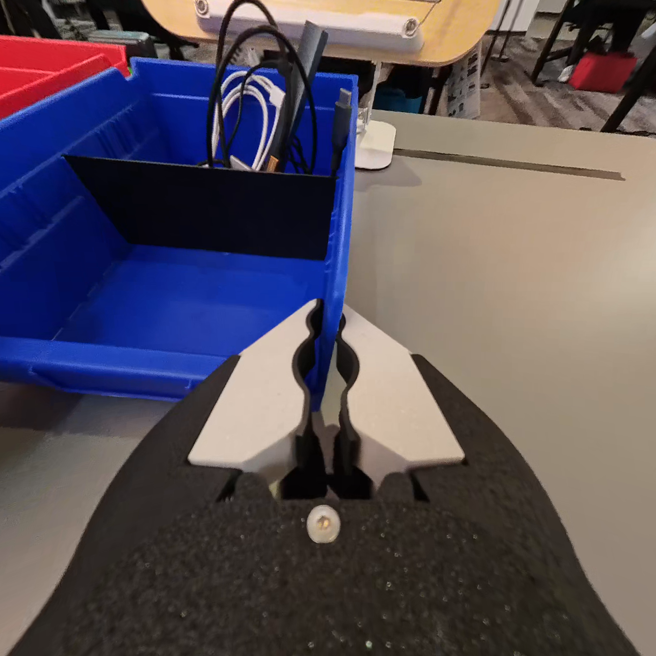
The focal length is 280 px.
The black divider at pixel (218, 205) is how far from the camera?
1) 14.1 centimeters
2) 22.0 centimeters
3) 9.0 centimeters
2
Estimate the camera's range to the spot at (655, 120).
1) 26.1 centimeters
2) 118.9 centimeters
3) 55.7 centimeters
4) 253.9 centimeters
4
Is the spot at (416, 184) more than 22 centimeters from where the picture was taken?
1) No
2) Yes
2
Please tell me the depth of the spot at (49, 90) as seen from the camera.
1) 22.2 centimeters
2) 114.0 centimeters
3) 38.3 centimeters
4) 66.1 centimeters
1
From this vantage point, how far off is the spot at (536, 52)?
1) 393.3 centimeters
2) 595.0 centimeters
1
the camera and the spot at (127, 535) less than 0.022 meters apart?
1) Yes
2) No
2
